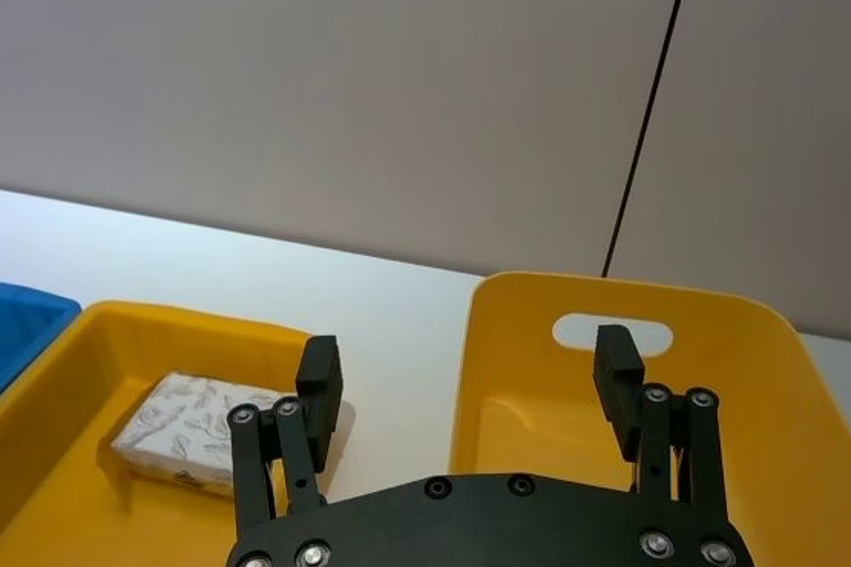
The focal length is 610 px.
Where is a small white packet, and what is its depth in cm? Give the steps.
Pixel: (174, 440)
Edges: (180, 484), (209, 379)
Size in pixels = √((209 − 180)² + (484 − 379)²) = 109 px
Real size ≈ 6.7 cm
Distance from the camera = focal length × real size / size in pixels = 610 × 6.7 / 109 = 37.5 cm
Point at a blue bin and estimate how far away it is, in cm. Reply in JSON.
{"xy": [9, 321], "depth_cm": 41.1}
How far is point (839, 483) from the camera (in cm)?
31.1
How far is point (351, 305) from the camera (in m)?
0.527
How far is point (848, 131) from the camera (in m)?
0.442
